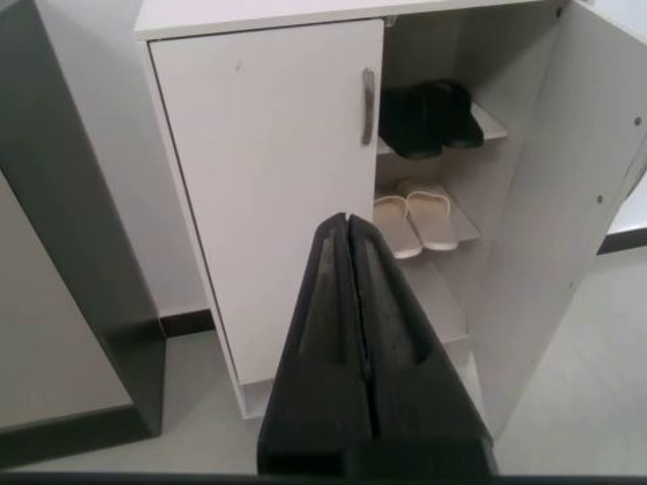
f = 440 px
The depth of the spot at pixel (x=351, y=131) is 53 centimeters.
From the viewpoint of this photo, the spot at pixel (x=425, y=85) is 74 centimeters away.
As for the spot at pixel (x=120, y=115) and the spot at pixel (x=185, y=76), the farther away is the spot at pixel (x=120, y=115).
